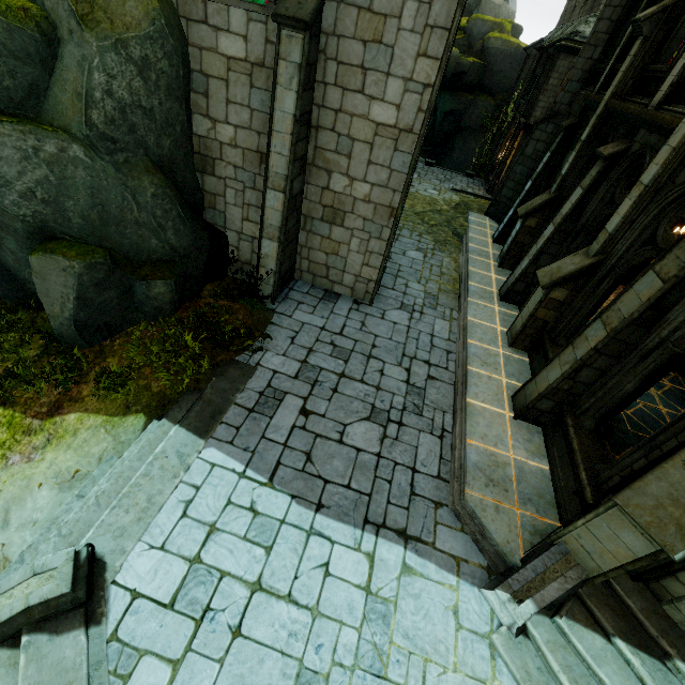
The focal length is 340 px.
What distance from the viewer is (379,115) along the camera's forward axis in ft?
24.3

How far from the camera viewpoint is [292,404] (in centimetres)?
719

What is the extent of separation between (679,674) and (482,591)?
2.46 metres

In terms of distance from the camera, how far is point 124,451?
20.6ft

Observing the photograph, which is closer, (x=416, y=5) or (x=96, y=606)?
(x=96, y=606)

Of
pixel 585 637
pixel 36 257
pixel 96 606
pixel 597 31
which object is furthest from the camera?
pixel 597 31

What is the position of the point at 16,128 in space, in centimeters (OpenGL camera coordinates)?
(-523, 342, -549)

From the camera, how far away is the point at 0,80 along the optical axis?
548 centimetres

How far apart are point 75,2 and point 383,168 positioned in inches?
231

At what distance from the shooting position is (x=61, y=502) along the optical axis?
5.66 meters

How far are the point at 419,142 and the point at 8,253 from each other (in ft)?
28.6

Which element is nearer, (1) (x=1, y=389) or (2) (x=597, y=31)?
(1) (x=1, y=389)

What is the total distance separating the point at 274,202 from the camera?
8070 millimetres

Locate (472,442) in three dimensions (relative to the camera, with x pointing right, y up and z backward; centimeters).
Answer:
(264, -204, -696)

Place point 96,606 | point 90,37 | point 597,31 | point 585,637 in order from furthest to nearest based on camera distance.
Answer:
point 597,31
point 90,37
point 585,637
point 96,606

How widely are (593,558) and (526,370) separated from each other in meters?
4.87

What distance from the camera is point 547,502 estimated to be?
6289 millimetres

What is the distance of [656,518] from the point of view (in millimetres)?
3982

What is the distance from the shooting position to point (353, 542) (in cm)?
546

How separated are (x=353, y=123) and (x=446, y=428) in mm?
7065

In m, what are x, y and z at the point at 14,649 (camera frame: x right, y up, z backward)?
(-3.87, -3.62, -4.04)

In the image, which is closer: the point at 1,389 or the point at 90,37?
the point at 90,37

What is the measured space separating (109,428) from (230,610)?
3.97m
